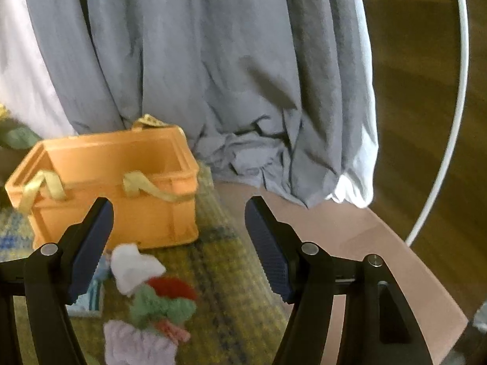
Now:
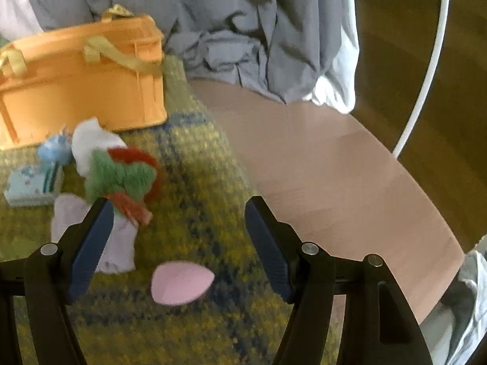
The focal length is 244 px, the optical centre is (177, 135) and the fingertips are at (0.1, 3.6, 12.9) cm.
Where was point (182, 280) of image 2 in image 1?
out of view
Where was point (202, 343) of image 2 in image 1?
out of view
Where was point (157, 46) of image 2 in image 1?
[192, 179]
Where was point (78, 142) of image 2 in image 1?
[117, 262]
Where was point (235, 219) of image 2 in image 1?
[260, 331]
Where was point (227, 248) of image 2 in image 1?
[252, 357]
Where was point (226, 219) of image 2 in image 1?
[252, 333]
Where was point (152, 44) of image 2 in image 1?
[188, 178]
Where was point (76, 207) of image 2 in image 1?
[127, 334]
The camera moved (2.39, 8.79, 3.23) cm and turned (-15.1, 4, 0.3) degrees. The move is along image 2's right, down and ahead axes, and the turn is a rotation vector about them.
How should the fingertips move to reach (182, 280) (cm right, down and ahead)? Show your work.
In image 1: out of view, so can't triangulate
Depth ≈ 16.4 cm
Right of the camera ≈ 0.4 cm
Down from the camera ≈ 11.2 cm
Offset = (right, down, depth) − fingertips = (0.4, 11.2, 16.4) − (0.1, 3.6, 12.9) = (0.3, 7.6, 3.5) cm
Is that point where the fingertips would close? no
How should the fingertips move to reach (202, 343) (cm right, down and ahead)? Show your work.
In image 1: out of view, so can't triangulate
Depth ≈ 14.1 cm
Right of the camera ≈ 1.9 cm
Down from the camera ≈ 16.8 cm
Offset = (right, down, depth) − fingertips = (1.9, 16.8, 14.1) − (0.1, 3.6, 12.9) = (1.8, 13.2, 1.2) cm
Is that point where the fingertips would close? no
